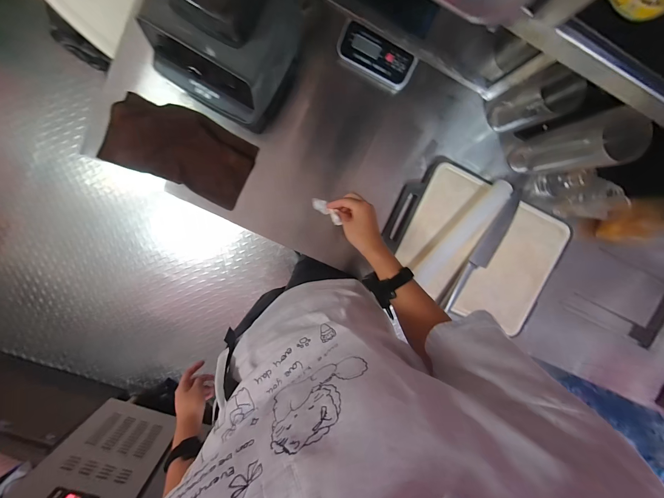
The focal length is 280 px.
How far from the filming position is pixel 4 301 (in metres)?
1.322

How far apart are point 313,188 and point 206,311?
818mm

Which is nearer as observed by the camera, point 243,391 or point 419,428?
point 419,428

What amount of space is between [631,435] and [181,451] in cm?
183.3

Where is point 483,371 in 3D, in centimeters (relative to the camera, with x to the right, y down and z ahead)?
(15.4, 12.5, 28.5)

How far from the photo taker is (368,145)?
3.321ft

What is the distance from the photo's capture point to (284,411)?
0.277m

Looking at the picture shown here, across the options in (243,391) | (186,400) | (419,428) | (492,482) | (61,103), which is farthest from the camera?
(61,103)

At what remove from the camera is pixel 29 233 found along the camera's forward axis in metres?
1.292

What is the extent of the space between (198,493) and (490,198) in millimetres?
668

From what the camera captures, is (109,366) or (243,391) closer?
(243,391)

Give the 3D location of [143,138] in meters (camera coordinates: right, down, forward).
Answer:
(-0.381, -0.223, 0.563)

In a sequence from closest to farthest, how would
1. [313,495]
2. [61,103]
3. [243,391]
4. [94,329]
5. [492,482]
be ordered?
[492,482]
[313,495]
[243,391]
[61,103]
[94,329]

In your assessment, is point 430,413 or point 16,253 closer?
point 430,413

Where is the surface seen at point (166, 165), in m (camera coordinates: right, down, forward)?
(-0.338, -0.172, 0.571)

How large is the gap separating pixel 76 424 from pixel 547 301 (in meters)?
1.744

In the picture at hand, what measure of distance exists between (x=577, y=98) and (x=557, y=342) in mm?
559

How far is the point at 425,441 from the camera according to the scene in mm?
204

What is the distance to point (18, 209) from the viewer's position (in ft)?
4.195

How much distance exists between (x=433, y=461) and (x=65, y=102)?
1.803 metres

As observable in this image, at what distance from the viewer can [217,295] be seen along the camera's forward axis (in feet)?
4.598

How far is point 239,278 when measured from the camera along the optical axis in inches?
55.68

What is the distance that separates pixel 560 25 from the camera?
0.316 meters
